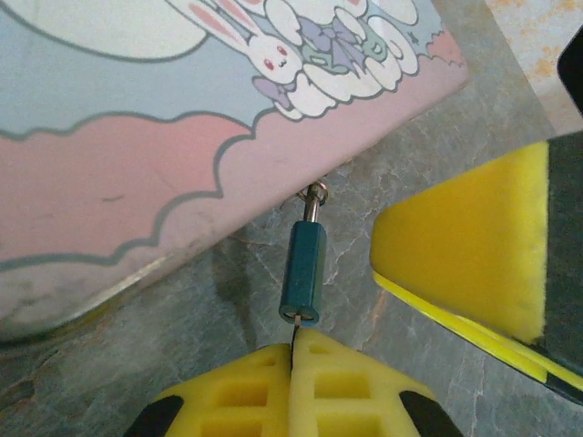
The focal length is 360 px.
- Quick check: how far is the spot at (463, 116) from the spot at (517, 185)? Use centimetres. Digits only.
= 31.4
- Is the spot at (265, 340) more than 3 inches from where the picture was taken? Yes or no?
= Yes
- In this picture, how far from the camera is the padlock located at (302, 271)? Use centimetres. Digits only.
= 9.4
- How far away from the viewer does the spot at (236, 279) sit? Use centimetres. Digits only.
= 13.1
